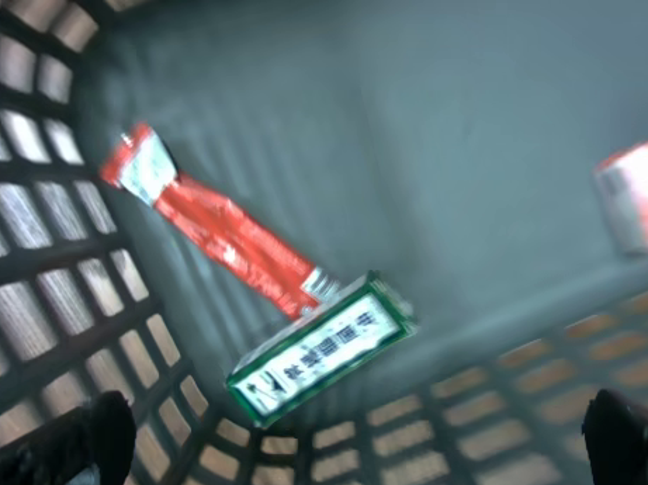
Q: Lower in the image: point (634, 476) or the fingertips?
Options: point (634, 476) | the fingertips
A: point (634, 476)
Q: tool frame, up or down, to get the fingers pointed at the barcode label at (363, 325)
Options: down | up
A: down
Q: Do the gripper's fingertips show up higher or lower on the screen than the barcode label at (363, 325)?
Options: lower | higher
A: lower
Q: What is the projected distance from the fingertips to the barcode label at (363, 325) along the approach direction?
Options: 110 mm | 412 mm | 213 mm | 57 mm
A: 110 mm
